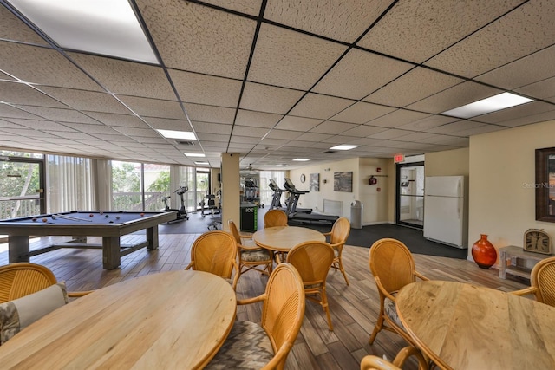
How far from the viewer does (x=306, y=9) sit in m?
1.01

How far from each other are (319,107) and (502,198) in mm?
3426

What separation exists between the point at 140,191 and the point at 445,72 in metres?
8.99

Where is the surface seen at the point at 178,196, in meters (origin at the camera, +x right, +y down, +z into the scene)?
(-4.32, 0.49, 8.34)

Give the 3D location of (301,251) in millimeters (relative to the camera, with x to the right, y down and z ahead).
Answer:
(216, 606, 1739)

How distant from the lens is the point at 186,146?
450cm

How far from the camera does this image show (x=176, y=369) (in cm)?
71

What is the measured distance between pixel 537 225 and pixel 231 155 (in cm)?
582

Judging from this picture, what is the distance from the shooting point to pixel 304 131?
10.8 feet

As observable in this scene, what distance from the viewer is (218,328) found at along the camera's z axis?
92cm

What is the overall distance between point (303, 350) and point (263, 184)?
10754mm

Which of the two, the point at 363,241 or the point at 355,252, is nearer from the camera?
the point at 355,252

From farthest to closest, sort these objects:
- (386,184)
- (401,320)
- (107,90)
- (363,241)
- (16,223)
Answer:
(386,184)
(363,241)
(16,223)
(107,90)
(401,320)

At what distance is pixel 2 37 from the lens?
1.19 meters

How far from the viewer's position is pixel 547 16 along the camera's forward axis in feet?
3.38

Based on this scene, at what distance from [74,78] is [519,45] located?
3.38 metres

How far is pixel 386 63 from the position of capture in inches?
57.0

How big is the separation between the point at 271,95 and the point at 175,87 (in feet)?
3.05

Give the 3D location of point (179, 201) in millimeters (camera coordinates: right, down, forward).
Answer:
(-4325, 724, 8422)

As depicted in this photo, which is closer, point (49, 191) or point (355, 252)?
point (355, 252)

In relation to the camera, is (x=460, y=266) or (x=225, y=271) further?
(x=460, y=266)

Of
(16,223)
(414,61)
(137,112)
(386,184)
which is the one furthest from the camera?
(386,184)

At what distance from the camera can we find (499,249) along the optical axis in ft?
9.46
